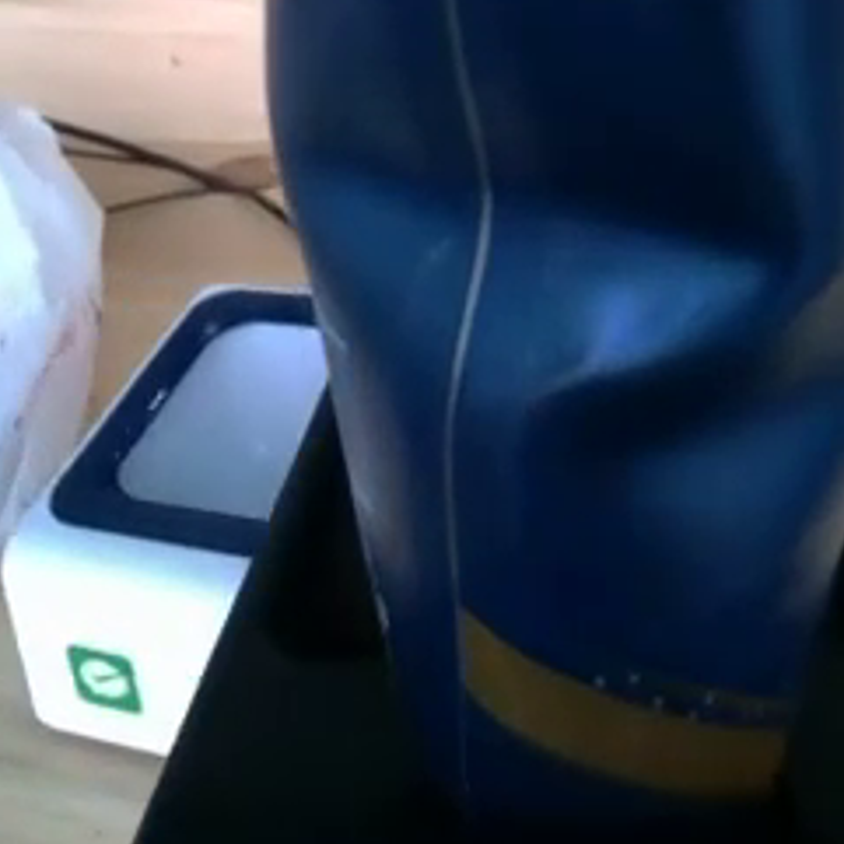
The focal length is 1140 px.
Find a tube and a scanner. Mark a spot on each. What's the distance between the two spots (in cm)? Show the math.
Tube: pixel (628, 253), depth ≈ 5.1 cm
Scanner: pixel (187, 548), depth ≈ 24.4 cm
Gap across the image ≈ 8.0 cm
Depth gap = 24.4 - 5.1 = 19.3 cm
Distance = √(gap across the image² + depth gap²) = √(8.0² + 19.3²) = 20.9 cm
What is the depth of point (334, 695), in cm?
7.6
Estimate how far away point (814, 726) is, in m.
0.074
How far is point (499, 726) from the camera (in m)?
0.064
